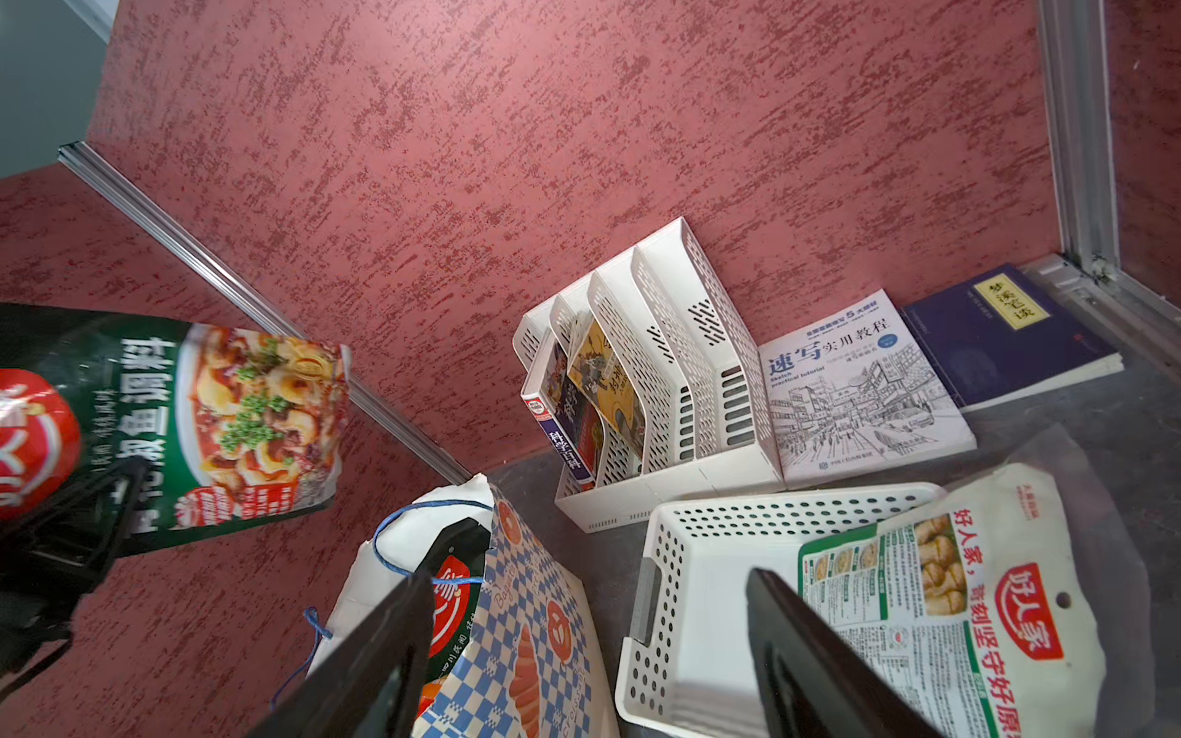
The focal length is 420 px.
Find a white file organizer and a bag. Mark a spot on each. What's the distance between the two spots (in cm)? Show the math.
White file organizer: pixel (658, 301), depth ≈ 62.6 cm
Bag: pixel (227, 403), depth ≈ 34.4 cm
Offset across the image ≈ 42.5 cm
Depth offset = 62.6 - 34.4 = 28.2 cm
Distance = √(offset across the image² + depth offset²) = √(42.5² + 28.2²) = 51.0 cm
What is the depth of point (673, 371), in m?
0.769
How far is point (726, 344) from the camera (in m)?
0.712
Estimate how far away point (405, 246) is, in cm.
71.3
